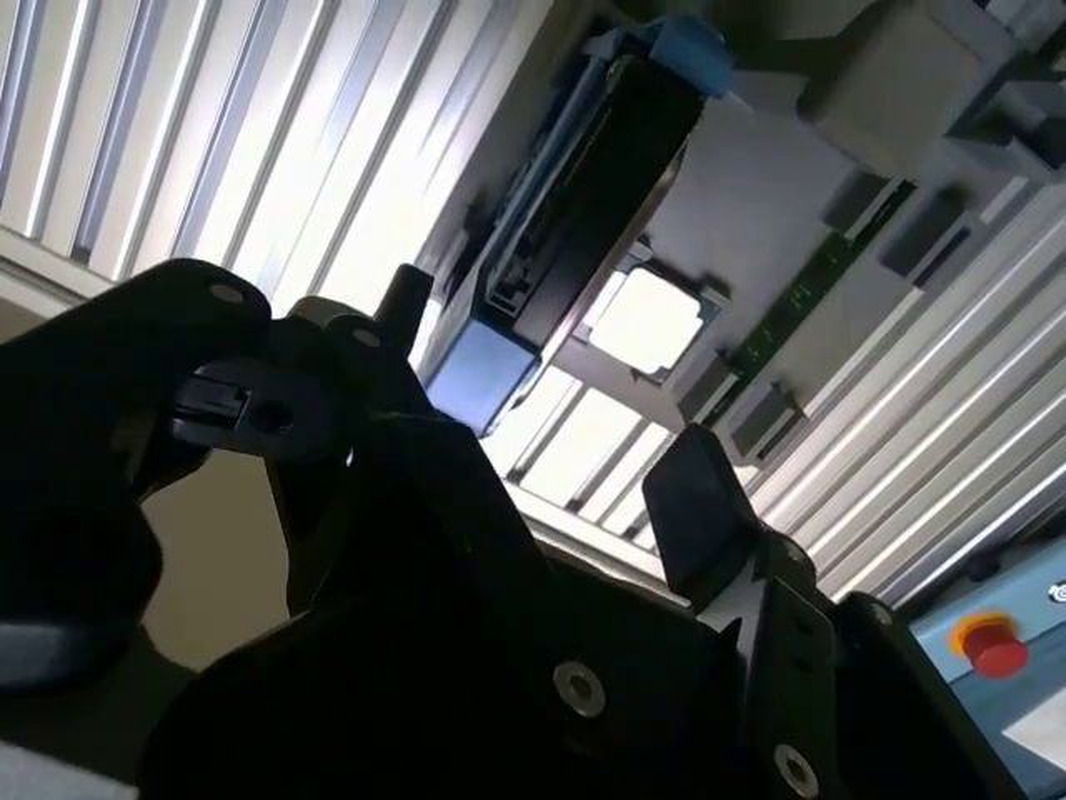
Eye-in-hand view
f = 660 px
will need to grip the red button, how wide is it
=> 27 mm
